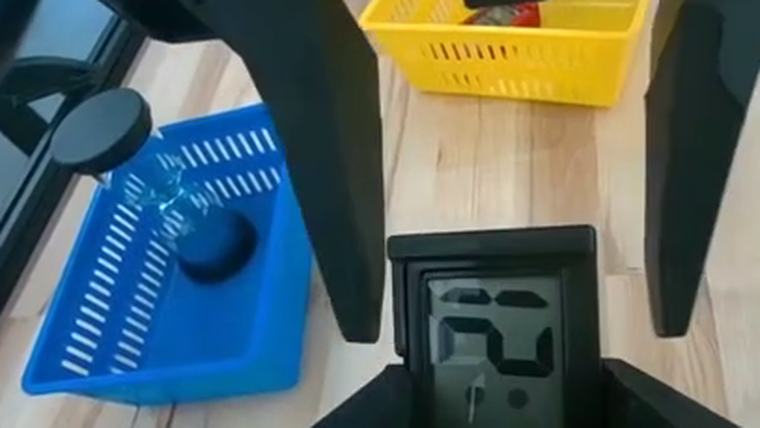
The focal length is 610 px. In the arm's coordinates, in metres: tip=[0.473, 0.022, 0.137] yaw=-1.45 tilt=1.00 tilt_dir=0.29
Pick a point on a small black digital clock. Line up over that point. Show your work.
Small black digital clock: at (495, 342)
Spot straight below the gripper: (510, 386)
Offset right in the image ≈ 0.000 m
Offset up in the image ≈ 0.002 m
Image right, in the arm's axes = (cos(yaw), sin(yaw)) = (cos(-1.45), sin(-1.45)) = (0.121, -0.993)
Image up, in the arm's axes = (-sin(yaw), cos(yaw)) = (0.993, 0.121)
Move = offset right × image right + offset up × image up = 0.000 × (0.121, -0.993) + 0.002 × (0.993, 0.121) = (0.002, 0.000) m
New position = tip + move = (0.473, 0.022) + (0.002, 0.000) = (0.475, 0.022) m
Distance to move = √(0.002² + 0.000²) = 0.002 m
Lined up before the move (within 0.02 m)? 0.002 < 0.02, so yes
